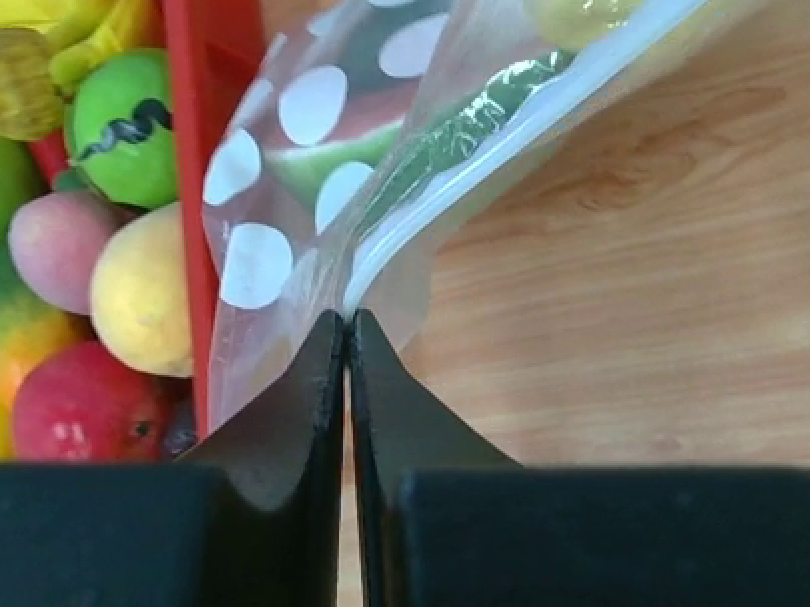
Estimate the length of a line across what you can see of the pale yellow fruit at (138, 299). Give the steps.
Physical span ≈ 6.9 cm
Opposite edges: (132, 222), (144, 373)
Apparent span = √((144 − 132)² + (373 − 222)²) = 151 px
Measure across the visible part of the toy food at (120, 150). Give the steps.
Physical span ≈ 6.9 cm
Opposite edges: (114, 56), (124, 202)
Apparent span = √((124 − 114)² + (202 − 56)²) = 146 px
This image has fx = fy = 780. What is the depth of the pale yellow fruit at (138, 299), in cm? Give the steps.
Distance = focal length × physical span / apparent span = 780 × 6.9 / 151 = 35.6 cm
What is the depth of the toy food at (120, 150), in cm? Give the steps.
Distance = focal length × physical span / apparent span = 780 × 6.9 / 146 = 36.9 cm
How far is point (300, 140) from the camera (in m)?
0.261
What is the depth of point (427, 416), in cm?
9.5
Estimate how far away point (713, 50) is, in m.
0.289
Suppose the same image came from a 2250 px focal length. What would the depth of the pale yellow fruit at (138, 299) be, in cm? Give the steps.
Distance = focal length × physical span / apparent span = 2250 × 6.9 / 151 = 102.8 cm
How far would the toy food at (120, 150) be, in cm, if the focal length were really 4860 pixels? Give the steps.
Distance = focal length × physical span / apparent span = 4860 × 6.9 / 146 = 229.7 cm
